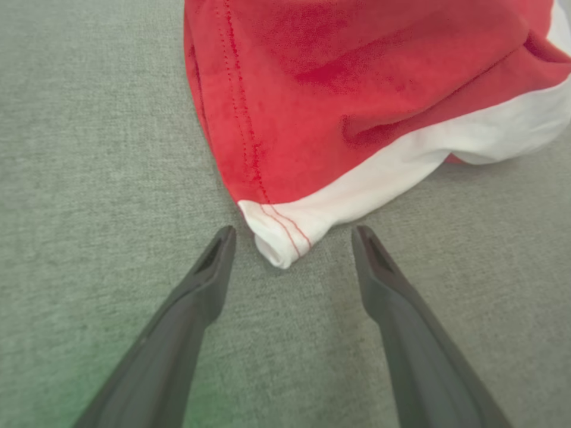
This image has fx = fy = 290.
true distance point 473,281 to point 250,74 (mm)	133
distance between point 45,129 and point 263,299 (mm)	118
straight-line distance point 158,60 to point 50,25 (mm)	78
depth separation point 263,299 to point 250,74 (mm)	26
depth at point 50,25 (mm)	174
